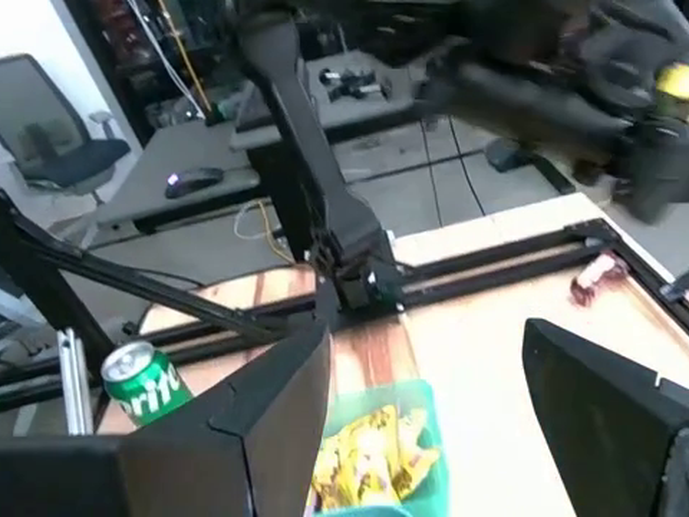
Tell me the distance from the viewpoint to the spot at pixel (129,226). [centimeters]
about 105.5 cm
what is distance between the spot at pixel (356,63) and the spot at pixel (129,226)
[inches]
about 26.6 in
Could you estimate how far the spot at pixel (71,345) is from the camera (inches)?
about 24.8 in
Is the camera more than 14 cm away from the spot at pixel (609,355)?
nope
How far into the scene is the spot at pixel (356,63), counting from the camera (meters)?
about 1.203 m
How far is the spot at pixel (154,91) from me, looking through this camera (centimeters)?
about 352.4 cm
